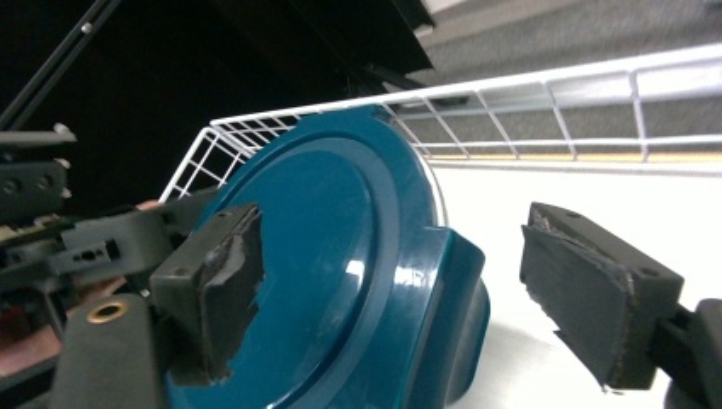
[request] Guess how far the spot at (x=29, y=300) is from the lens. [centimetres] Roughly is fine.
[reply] ~16 centimetres.
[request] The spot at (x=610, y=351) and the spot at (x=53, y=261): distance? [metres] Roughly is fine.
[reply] ~0.19 metres.
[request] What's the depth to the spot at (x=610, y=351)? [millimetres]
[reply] ~66 millimetres.
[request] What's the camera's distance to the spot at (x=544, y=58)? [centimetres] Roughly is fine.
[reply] ~122 centimetres.
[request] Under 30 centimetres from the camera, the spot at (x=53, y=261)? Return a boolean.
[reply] True
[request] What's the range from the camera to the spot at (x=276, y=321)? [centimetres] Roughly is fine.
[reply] ~13 centimetres.
